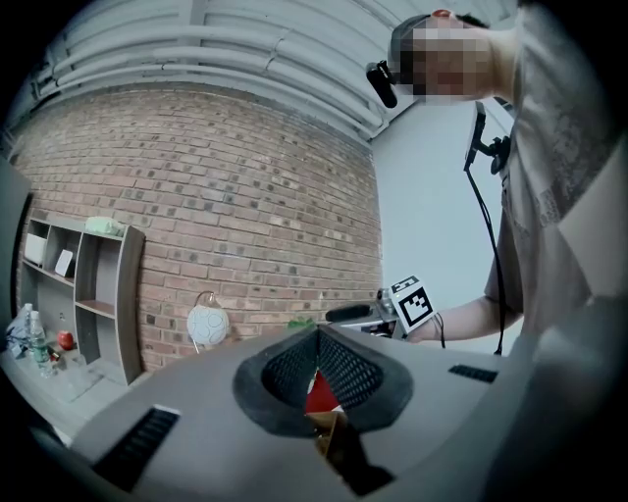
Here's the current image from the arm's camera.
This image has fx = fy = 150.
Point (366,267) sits 0.98 m from the camera.
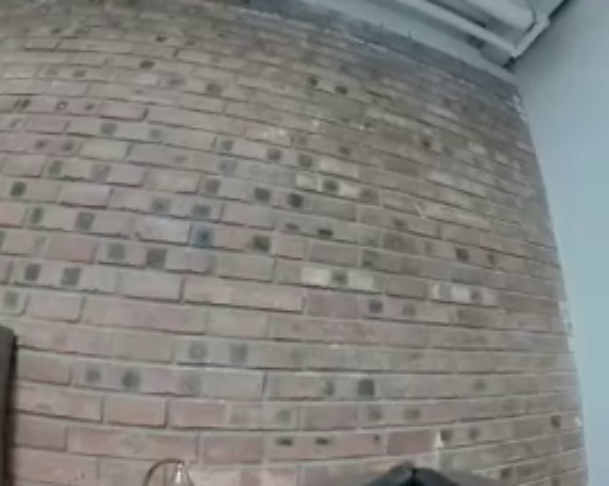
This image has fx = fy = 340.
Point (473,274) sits 0.84 m from the camera.
